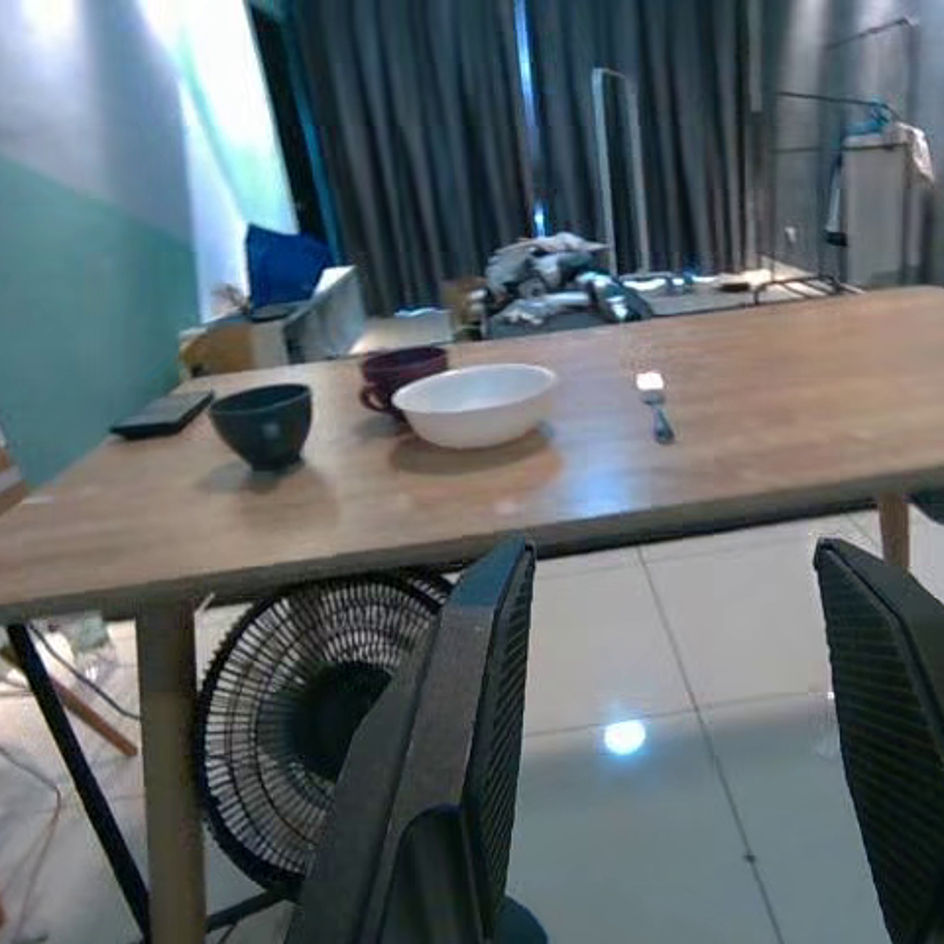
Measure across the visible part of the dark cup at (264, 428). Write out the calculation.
Actual size ≈ 8.2 cm
Edge pixels: (220, 434), (309, 422)
Size in the image = √((309 - 220)² + (434 - 422)²) = 90 px
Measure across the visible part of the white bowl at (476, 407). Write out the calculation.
Actual size ≈ 13.8 cm
Edge pixels: (405, 413), (550, 401)
Size in the image = √((550 - 405)² + (413 - 401)²) = 145 px
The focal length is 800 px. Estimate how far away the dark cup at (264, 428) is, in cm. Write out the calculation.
Distance from the camera = focal length × actual size / size in the image = 800 × 8.2 / 90 = 72.9 cm
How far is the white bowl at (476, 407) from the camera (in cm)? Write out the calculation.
Distance from the camera = focal length × actual size / size in the image = 800 × 13.8 / 145 = 76.1 cm
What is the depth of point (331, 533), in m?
0.62
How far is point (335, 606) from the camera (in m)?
0.80
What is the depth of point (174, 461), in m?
0.85
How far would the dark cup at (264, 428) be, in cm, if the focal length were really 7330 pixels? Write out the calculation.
Distance from the camera = focal length × actual size / size in the image = 7330 × 8.2 / 90 = 667.8 cm
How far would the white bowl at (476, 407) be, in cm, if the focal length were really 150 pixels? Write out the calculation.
Distance from the camera = focal length × actual size / size in the image = 150 × 13.8 / 145 = 14.3 cm
